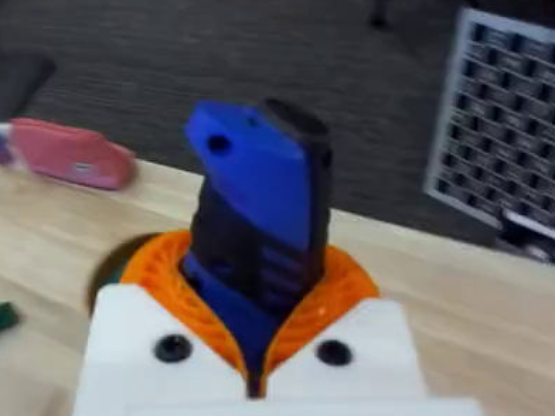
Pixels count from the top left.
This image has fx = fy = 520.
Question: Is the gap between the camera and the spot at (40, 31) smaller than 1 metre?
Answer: no

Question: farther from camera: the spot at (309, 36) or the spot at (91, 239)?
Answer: spot at (309, 36)

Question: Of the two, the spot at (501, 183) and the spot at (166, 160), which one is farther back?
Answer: spot at (166, 160)

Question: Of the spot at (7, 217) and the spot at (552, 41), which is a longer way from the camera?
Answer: spot at (552, 41)

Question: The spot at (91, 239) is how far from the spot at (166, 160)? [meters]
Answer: 1.45

